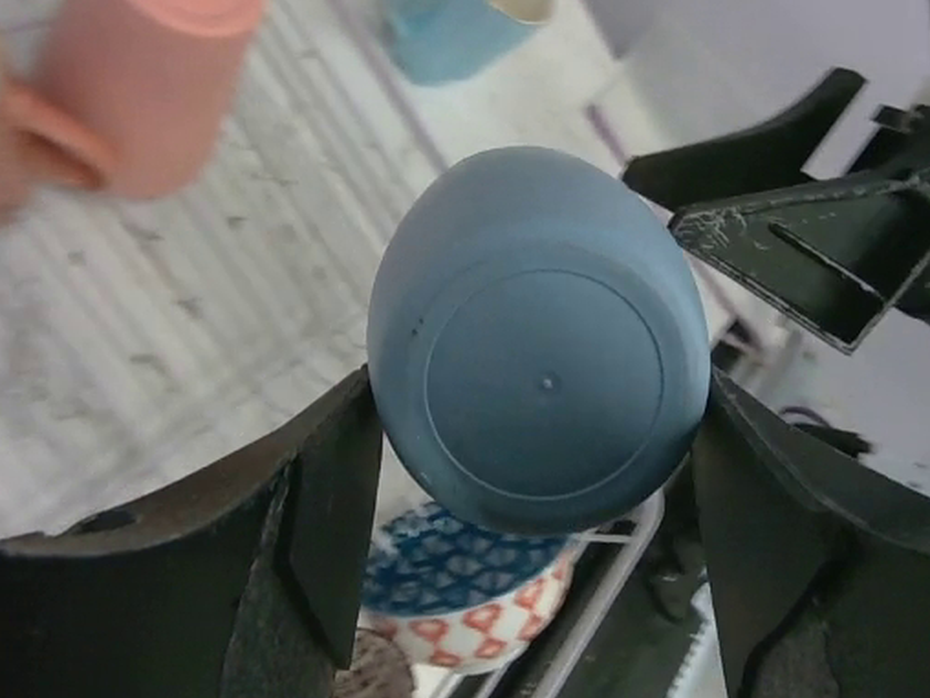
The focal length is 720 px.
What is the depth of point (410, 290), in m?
0.115
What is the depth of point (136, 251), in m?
0.373
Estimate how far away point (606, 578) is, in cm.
51.6
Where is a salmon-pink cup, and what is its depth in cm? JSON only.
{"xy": [160, 15], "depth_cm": 25.9}
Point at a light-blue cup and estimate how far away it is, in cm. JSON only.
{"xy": [460, 6], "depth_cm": 46.5}
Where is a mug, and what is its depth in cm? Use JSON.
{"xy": [539, 327], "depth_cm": 11.5}
